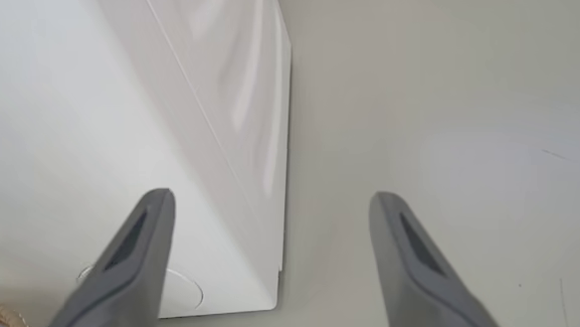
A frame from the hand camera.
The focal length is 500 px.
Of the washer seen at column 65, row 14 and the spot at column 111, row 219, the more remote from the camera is the spot at column 111, row 219.
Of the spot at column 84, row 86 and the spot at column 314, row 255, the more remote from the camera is the spot at column 314, row 255.
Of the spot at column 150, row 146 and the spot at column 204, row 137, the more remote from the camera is the spot at column 204, row 137.
